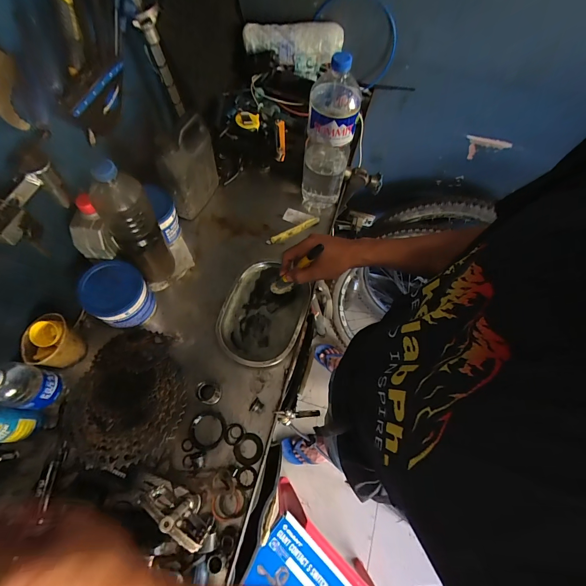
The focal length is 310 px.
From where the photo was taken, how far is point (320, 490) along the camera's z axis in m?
1.26

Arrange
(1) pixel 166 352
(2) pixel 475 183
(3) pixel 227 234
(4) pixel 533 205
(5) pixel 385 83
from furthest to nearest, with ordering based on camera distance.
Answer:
(2) pixel 475 183
(5) pixel 385 83
(3) pixel 227 234
(1) pixel 166 352
(4) pixel 533 205

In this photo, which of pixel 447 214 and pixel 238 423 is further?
pixel 447 214

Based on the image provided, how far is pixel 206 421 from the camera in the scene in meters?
0.54

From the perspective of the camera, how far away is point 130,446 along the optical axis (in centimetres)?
49.9

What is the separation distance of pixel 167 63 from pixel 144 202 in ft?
0.98

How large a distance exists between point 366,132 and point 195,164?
0.63m

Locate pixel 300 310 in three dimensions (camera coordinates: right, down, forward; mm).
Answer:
(14, 33, 603)

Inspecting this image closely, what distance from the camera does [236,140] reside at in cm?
75.1

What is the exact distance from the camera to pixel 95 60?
1.440ft

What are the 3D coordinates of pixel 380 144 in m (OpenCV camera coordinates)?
(0.291, -0.490, 1.033)

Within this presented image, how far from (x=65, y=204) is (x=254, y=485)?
1.770 feet

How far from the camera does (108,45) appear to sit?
17.61 inches

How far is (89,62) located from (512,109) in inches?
38.72

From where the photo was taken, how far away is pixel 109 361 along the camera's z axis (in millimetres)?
559

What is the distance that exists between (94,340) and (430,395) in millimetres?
583

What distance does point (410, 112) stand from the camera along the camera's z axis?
947 mm

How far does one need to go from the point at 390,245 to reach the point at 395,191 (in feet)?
2.61

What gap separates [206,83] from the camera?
2.309 ft

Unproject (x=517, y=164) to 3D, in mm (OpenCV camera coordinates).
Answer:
(685, -393, 953)

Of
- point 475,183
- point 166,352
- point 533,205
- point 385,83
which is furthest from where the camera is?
point 475,183

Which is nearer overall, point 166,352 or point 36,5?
point 36,5

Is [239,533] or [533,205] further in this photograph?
[239,533]
